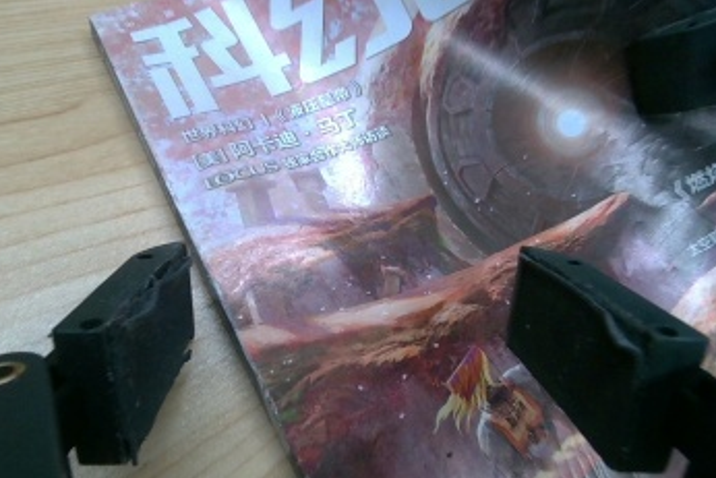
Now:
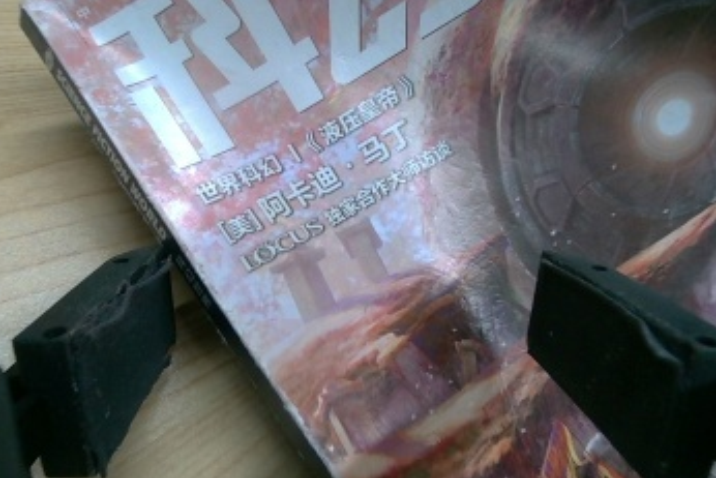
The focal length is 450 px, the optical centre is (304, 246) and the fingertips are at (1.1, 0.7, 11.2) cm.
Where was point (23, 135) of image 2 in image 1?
[99, 111]
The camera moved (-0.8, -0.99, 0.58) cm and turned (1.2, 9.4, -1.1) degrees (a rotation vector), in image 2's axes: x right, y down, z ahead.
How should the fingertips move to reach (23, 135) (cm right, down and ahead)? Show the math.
In image 1: (99, 111)
Lens distortion: small
Without the rotation = (99, 111) rotated by (-1.2, -9.4, 1.1) degrees = (6, 104)
Disparity in y = 104 - 135 = -31 px
Pixels from centre = 104 - 246 = -142 px
Depth = (focal length * move down - pixels from centre * move ahead) / disparity = (450 * (-0.99) - (-142) * 0.58) / (-31) = (-445.5 - (-82.36)) / (-31) = -363.14 / (-31) = 11.7 cm
Right of the camera = (x - centre x) * depth / focal length = (23 - 304) * 11.7 / 450 = -7.3 cm
Down from the camera = (y - centre y) * depth / focal length = (135 - 246) * 11.7 / 450 = -2.9 cm
From the fingertips = (right, down, depth) - fingertips = (-7.3, -2.9, 11.7) - (1.1, 0.7, 11.2) = (-8.4, -3.6, 0.5) cm
If I closed now, would that point be between the fingertips? no
